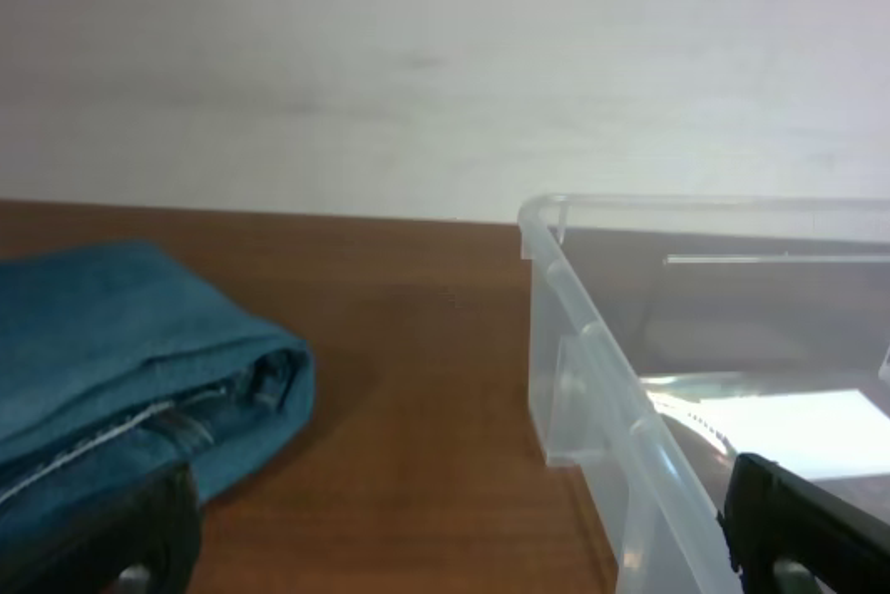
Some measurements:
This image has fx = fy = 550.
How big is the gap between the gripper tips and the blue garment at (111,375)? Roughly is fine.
about 250mm

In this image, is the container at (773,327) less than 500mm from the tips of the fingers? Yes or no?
yes

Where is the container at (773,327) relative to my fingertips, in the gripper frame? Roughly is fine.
right 217mm / down 118mm / forward 264mm

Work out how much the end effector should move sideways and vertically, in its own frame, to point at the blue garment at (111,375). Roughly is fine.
left 179mm / down 84mm

